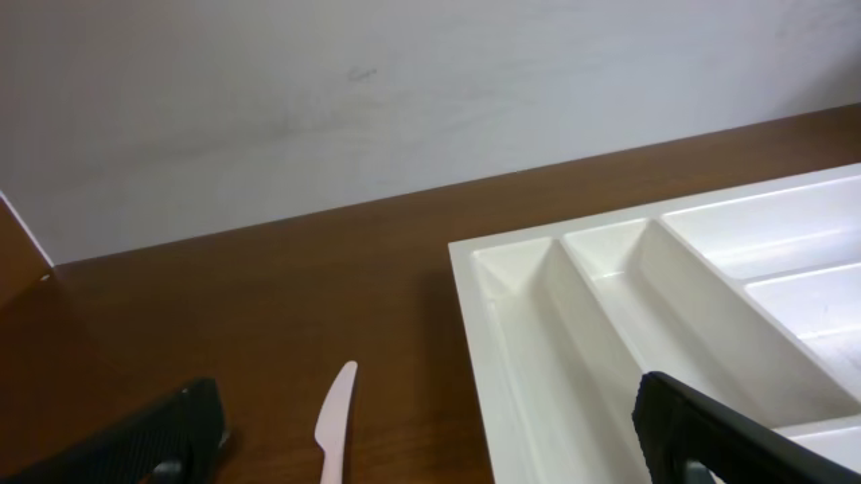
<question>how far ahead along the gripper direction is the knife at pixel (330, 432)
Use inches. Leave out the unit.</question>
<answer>5.5</answer>
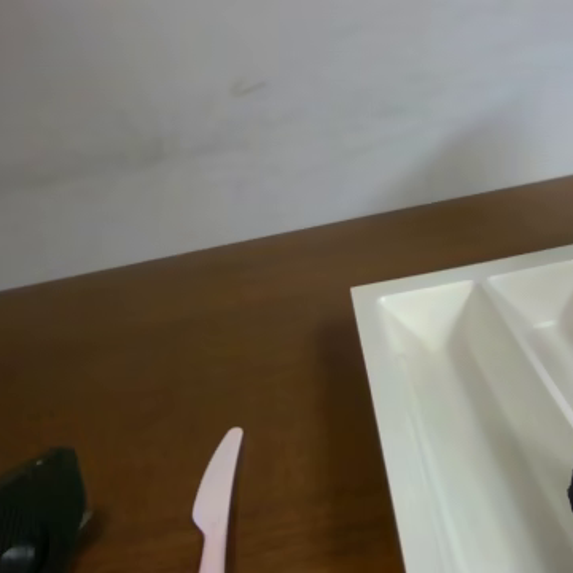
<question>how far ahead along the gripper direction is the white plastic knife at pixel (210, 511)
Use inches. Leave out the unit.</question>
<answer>5.5</answer>
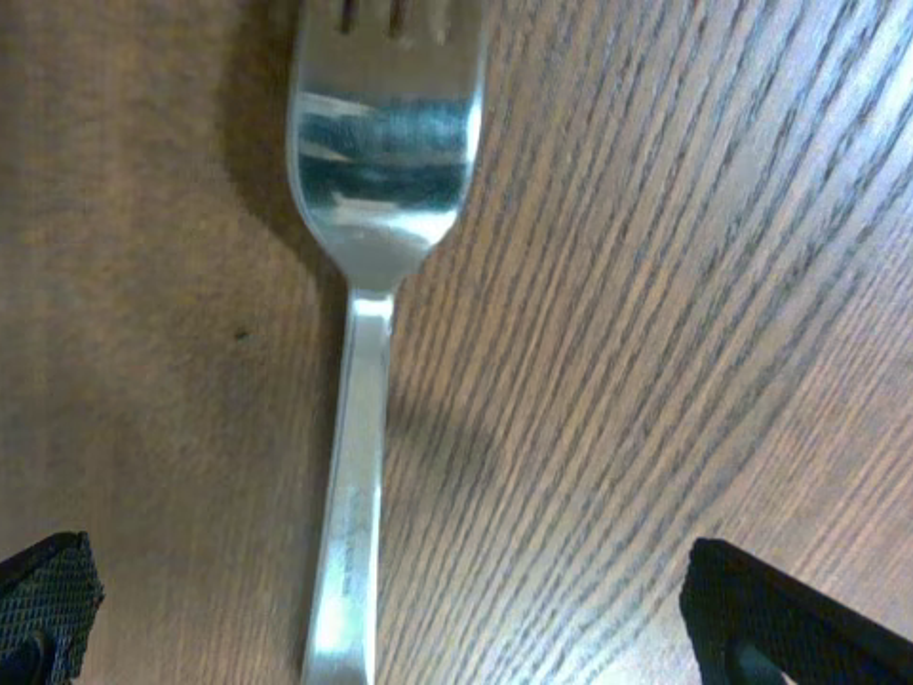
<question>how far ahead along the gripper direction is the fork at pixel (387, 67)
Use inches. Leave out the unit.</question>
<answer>1.0</answer>
